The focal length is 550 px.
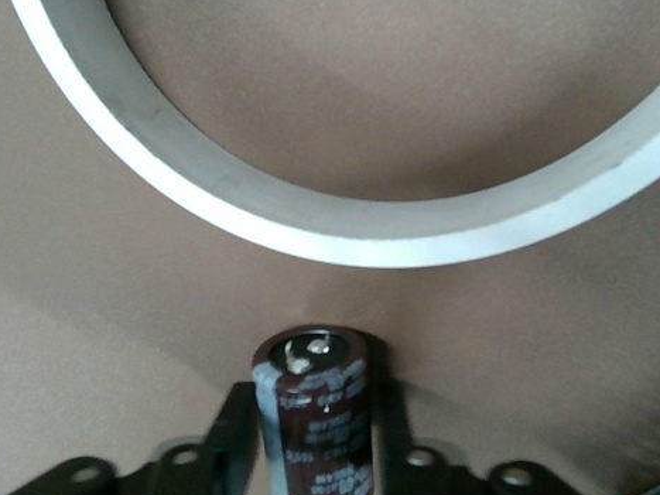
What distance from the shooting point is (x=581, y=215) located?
10.5cm

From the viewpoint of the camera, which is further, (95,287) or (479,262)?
(95,287)

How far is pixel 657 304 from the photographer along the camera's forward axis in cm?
12.9

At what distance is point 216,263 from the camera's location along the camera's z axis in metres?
0.16

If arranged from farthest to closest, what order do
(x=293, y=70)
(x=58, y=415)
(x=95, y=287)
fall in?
1. (x=58, y=415)
2. (x=95, y=287)
3. (x=293, y=70)

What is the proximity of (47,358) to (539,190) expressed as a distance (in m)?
0.17

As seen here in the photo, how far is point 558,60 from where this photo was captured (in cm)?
11.5

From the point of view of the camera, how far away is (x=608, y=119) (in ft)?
0.38

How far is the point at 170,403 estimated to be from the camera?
0.18 metres

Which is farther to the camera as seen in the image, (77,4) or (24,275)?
(24,275)

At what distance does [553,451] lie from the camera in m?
0.15

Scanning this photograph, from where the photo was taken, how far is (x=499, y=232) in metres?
0.11

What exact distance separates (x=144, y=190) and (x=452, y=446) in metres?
0.12

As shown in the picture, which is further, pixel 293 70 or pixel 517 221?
pixel 293 70

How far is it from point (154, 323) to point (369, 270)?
2.82 inches

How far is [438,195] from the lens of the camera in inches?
5.26

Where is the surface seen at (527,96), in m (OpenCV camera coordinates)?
(0.044, -0.034, 0.119)

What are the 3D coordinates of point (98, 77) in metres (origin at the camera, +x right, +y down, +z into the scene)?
(-0.052, -0.039, 0.124)

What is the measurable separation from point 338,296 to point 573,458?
0.08 m

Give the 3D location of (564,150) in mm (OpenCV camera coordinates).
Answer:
(53, -22, 122)

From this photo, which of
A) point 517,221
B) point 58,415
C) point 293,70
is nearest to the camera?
point 517,221

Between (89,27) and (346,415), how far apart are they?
4.42 inches

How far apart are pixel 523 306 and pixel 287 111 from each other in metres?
0.08
